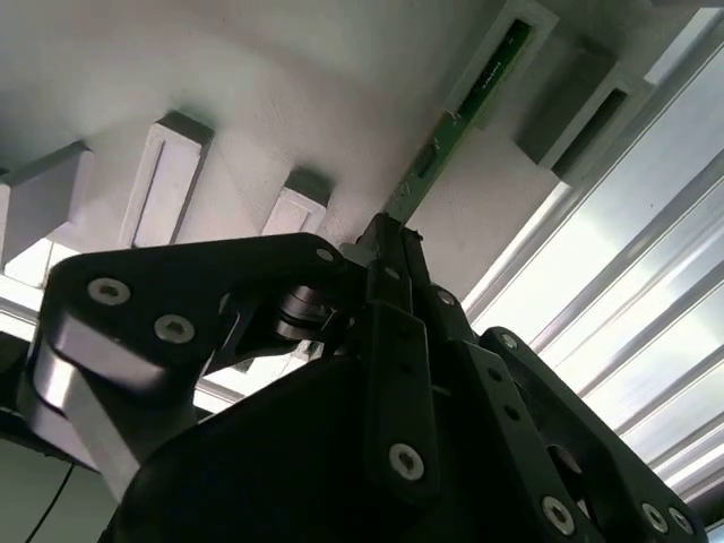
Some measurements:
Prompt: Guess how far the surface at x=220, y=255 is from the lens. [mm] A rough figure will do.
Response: 97 mm.

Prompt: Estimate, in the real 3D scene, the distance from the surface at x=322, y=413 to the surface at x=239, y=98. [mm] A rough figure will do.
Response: The distance is about 118 mm.

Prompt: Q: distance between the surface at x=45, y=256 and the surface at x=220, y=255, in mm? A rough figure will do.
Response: It's about 148 mm.

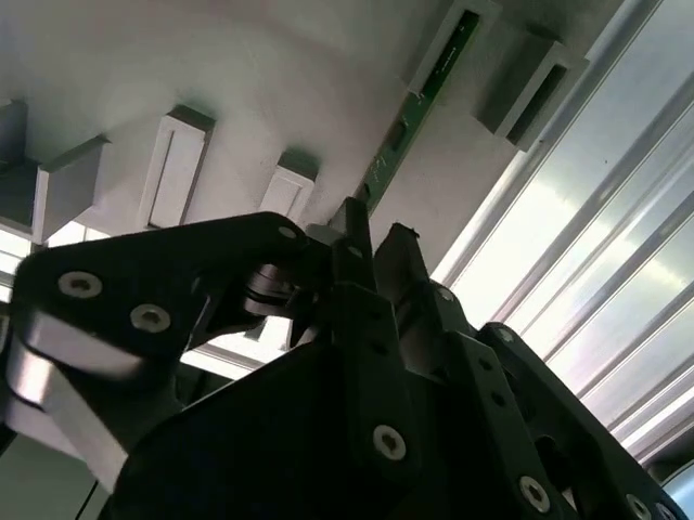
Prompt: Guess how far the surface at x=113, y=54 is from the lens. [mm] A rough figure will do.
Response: 164 mm.

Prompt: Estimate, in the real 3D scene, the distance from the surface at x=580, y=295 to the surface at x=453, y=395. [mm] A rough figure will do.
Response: The distance is about 175 mm.

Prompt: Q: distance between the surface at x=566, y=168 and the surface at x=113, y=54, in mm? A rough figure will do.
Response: It's about 195 mm.

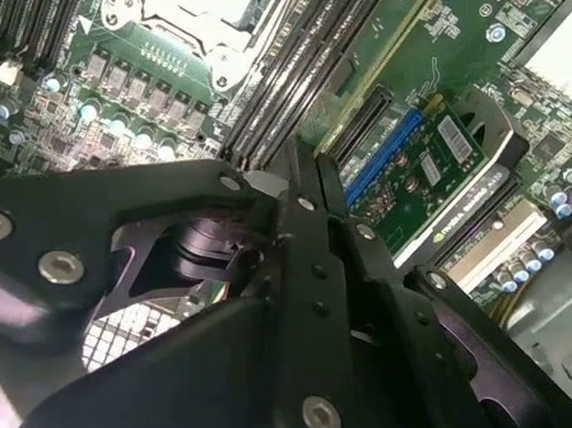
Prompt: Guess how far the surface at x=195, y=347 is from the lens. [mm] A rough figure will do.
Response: 75 mm.

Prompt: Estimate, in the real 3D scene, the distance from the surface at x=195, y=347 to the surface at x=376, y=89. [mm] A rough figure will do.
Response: The distance is about 186 mm.

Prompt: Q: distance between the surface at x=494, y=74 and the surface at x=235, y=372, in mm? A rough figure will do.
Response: It's about 207 mm.

